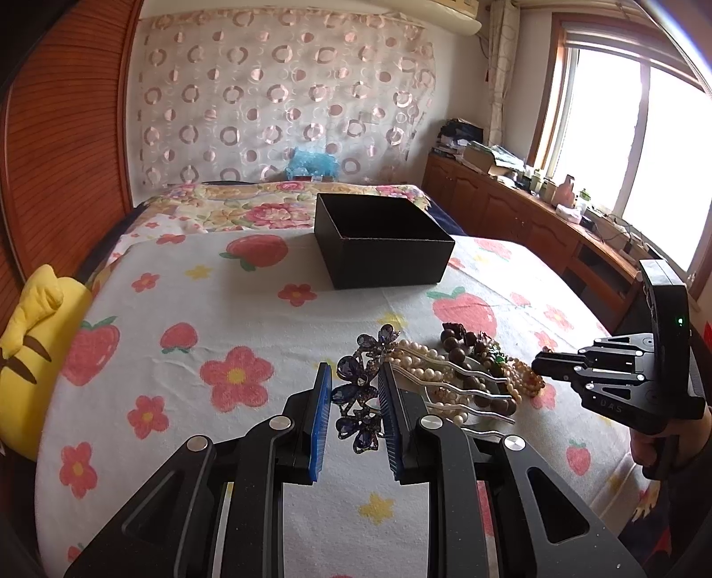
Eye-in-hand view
| camera-to-purple flower-topped silver hair comb seen at column 361, row 400 distance | 115 mm |
| the open black cardboard box seen at column 383, row 242 camera depth | 249 mm |
| depth of pixel column 374, row 316 | 250 mm |
| pixel column 155, row 331 range from camera | 192 mm |
| point-to-point distance the open black cardboard box seen at column 383, row 242–pixel column 155, row 331 | 223 mm |
